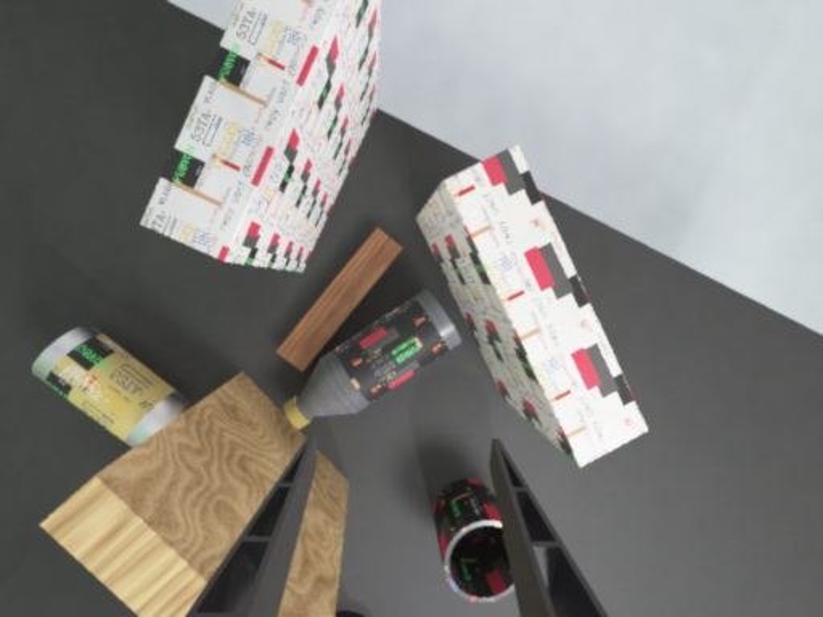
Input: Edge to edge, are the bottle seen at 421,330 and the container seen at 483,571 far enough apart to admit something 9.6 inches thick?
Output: No.
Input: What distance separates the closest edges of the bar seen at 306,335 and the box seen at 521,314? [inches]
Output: 1.1 inches.
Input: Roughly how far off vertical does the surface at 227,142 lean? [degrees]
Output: 90°.
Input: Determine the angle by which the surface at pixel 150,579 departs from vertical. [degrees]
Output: 90°.
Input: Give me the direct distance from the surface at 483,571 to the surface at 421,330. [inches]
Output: 10.1 inches.
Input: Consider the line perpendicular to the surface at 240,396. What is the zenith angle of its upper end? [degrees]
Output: 90°.
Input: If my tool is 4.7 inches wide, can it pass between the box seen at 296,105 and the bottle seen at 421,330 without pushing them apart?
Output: No.
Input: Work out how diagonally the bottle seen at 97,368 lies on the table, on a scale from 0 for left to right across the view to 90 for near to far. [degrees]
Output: 41°.
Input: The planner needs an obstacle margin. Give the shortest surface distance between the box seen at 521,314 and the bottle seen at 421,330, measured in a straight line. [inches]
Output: 0.8 inches.
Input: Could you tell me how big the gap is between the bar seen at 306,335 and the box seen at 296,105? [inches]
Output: 1.3 inches.
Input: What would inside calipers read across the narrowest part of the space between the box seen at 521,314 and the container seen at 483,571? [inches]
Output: 3.7 inches.
